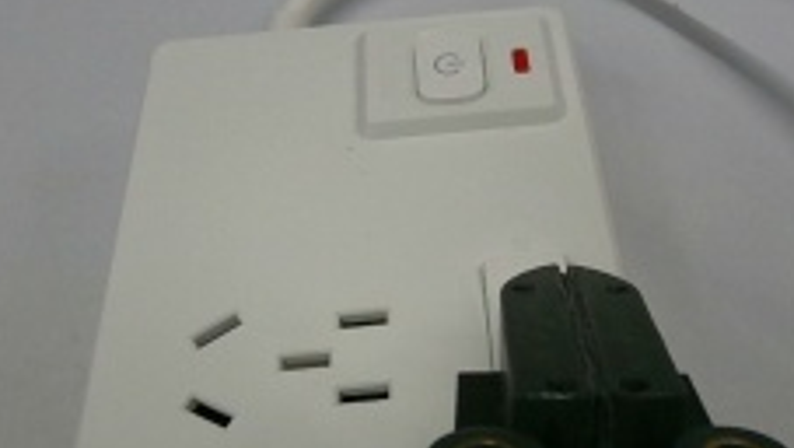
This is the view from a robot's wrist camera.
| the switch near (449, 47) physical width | 0.5 inches |
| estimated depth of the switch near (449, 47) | 5.7 inches |
